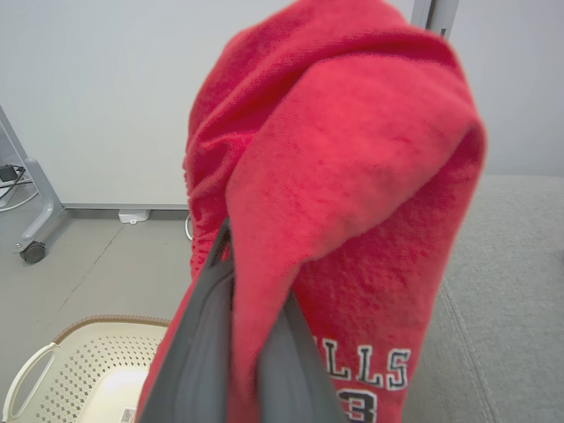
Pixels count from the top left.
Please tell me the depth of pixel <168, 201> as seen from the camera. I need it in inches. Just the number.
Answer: 32.2
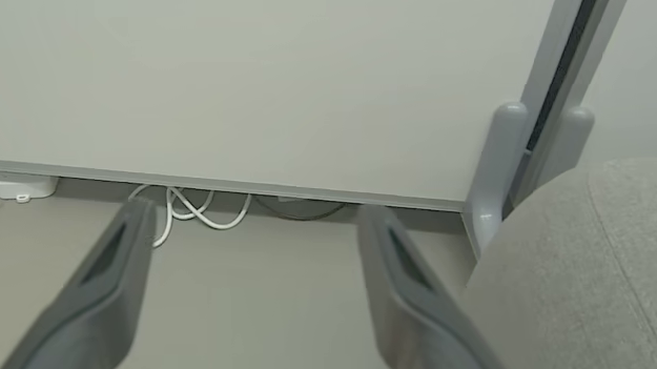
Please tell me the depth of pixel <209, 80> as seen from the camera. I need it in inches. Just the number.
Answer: 25.9
